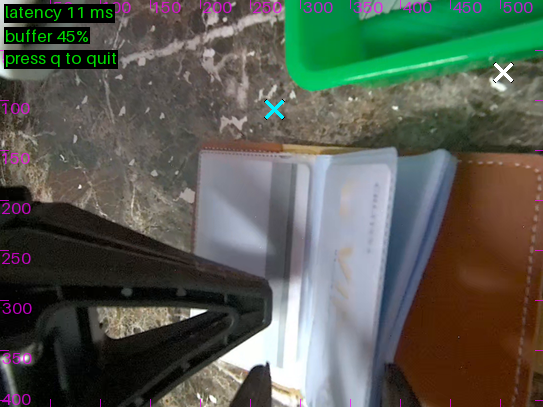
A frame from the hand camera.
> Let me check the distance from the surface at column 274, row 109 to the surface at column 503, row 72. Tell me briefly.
approx 9.7 cm
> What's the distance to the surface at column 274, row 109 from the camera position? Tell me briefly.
16.1 cm.
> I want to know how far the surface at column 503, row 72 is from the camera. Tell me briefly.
Depth: 9.9 cm.
